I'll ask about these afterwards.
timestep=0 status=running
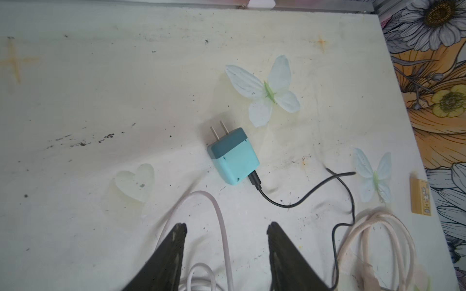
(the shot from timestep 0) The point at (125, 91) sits 16.4 centimetres from the camera.
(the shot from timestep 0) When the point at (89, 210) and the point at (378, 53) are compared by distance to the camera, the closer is the point at (89, 210).
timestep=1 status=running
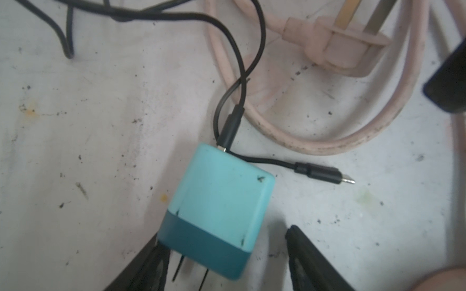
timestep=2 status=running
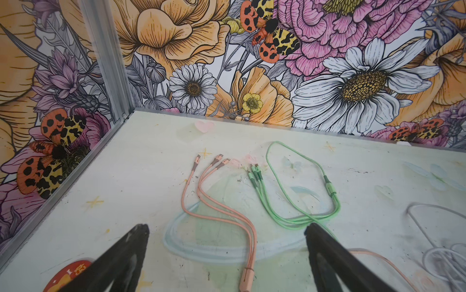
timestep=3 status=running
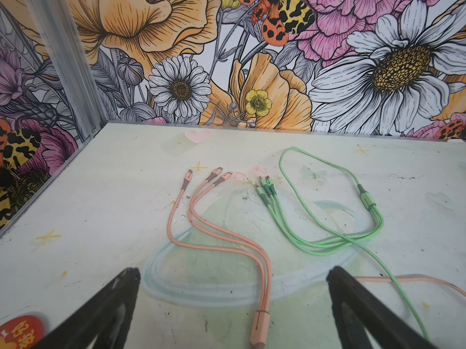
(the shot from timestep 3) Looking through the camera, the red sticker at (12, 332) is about 16.0 centimetres away.
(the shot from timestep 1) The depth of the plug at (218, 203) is 7.7 centimetres.
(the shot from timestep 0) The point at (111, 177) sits 15.1 centimetres from the camera.
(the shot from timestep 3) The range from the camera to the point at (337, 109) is 44.3 centimetres.
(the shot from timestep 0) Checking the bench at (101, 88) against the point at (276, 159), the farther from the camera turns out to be the point at (276, 159).
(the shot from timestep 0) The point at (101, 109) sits 15.4 centimetres from the camera.
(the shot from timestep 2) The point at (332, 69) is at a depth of 41.0 centimetres.
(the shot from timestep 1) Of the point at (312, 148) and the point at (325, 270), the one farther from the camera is the point at (312, 148).
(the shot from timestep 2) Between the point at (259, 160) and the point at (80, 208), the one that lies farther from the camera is the point at (259, 160).
